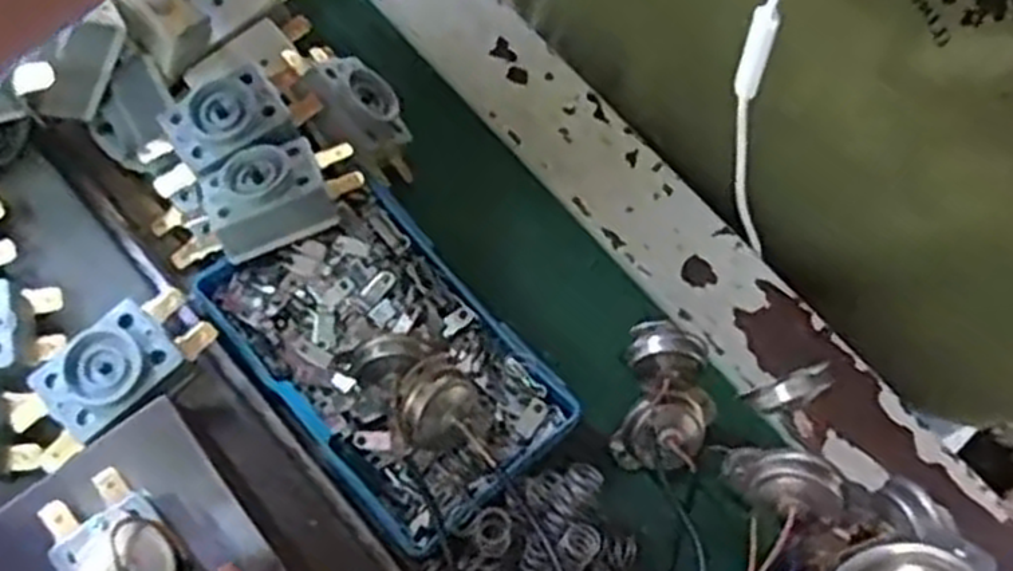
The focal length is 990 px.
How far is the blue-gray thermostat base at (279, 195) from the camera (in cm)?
32.1
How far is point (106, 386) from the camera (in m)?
0.282
